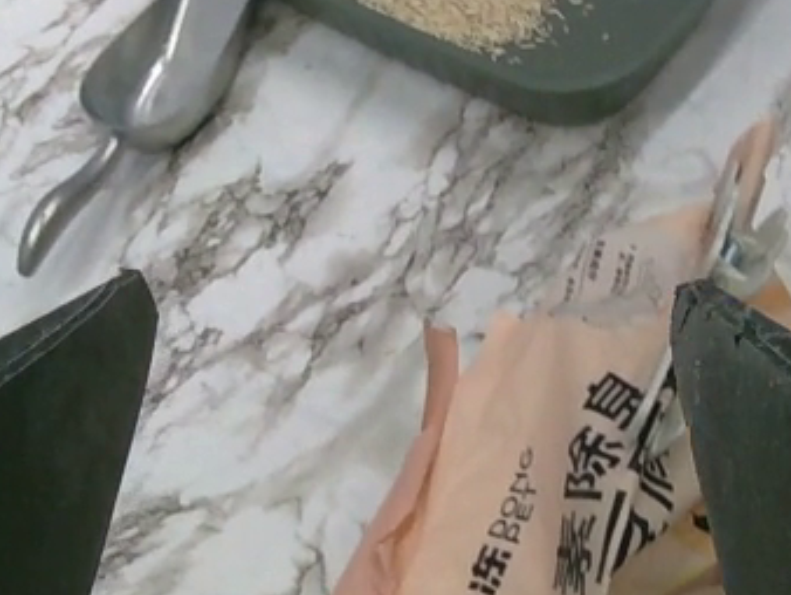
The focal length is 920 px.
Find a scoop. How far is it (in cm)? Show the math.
Location: (157, 80)
Edge pixels: (85, 75), (161, 151)
Size in the image = sqrt((161 - 85)^2 + (151 - 75)^2) = 107 px
Actual size: about 6.8 cm
Distance = focal length * actual size / size in the image = 920 * 6.8 / 107 = 58.5 cm
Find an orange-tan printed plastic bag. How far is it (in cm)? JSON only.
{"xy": [527, 589], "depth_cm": 28.3}
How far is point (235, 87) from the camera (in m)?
0.587
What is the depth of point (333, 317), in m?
0.495
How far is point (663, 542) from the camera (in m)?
0.314
